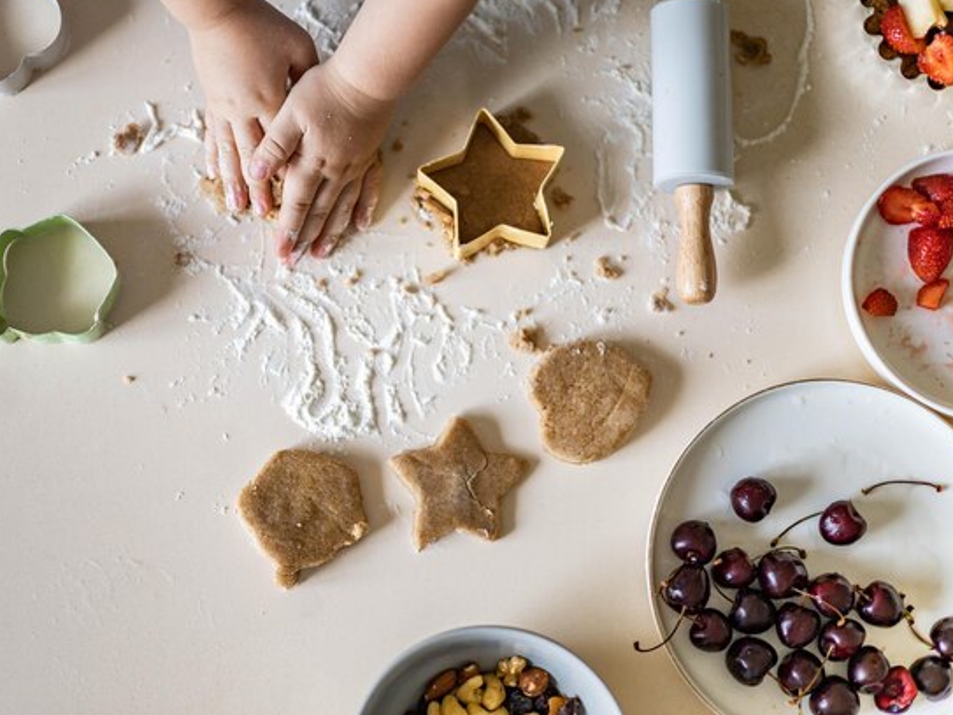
[request] How far away does the green flower cookie cutter at (51, 283) sit from the point where this was shot? Give it in centimetres.
[reply] approx. 90.7cm
[request] What is the depth value of the gold star cookie cutter at (501, 227)? Give it in centimetres.
[reply] approx. 89.6cm
[request] What's the camera depth reading for the rolling pin wooden handle at (695, 245)? Give it in centimetres.
[reply] approx. 88.3cm
[request] Guess how far point (627, 113) is from the lens. Give it in centimetres.
[reply] approx. 92.9cm
[request] Please determine how far apart the rolling pin wooden handle at (695, 245) and point (53, 383) are. Give it in centimetres.
[reply] approx. 35.1cm
[request] Please determine how far apart the green flower cookie cutter at (51, 283) and the gold star cookie cutter at (501, 227) are. Give it in centimetres.
[reply] approx. 24.4cm
